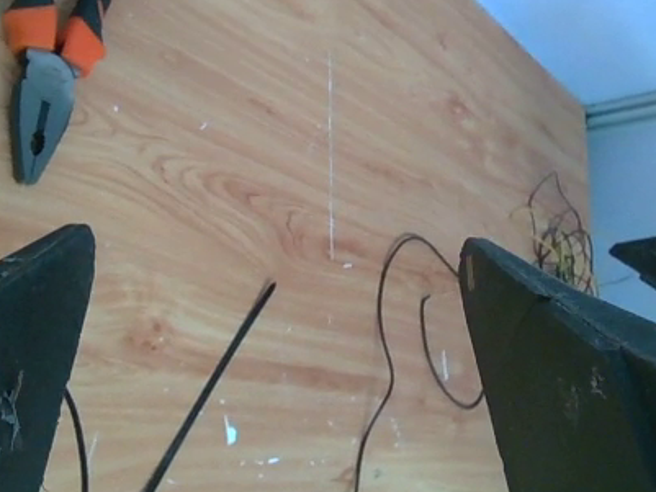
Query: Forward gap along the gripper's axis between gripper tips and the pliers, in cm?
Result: 17.0
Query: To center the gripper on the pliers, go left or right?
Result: left
